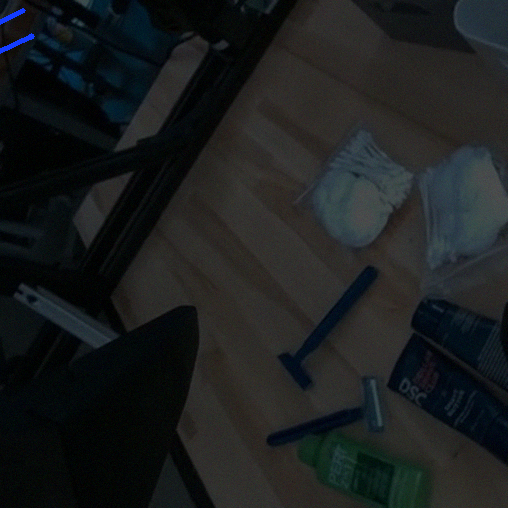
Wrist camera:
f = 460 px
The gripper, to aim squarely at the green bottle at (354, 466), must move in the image down.
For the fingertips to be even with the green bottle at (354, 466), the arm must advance 0.146 m.
